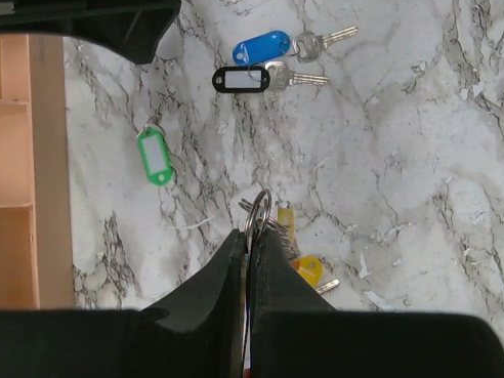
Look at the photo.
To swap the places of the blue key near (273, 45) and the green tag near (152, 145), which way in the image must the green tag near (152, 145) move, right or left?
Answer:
right
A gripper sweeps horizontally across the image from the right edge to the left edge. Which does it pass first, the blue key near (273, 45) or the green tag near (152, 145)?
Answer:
the blue key
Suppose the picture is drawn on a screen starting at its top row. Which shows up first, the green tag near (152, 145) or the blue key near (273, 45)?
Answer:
the blue key
